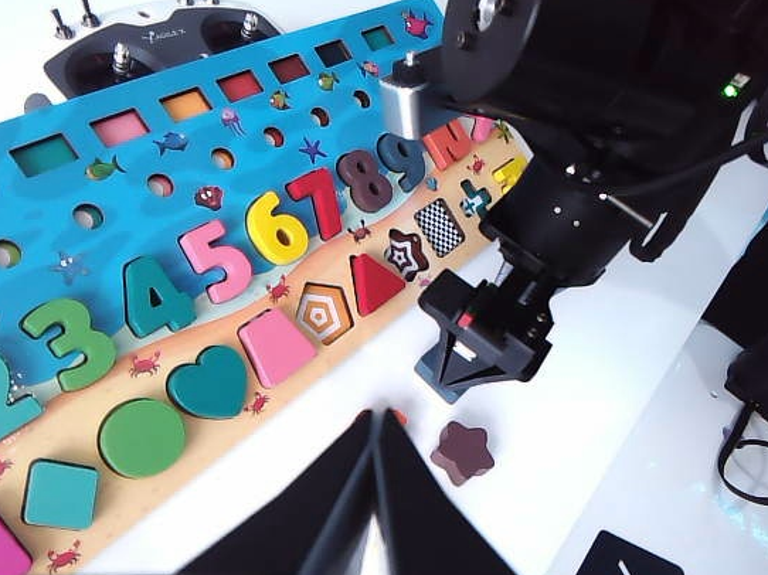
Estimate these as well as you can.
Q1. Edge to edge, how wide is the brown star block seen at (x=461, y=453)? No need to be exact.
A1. Approximately 3 cm

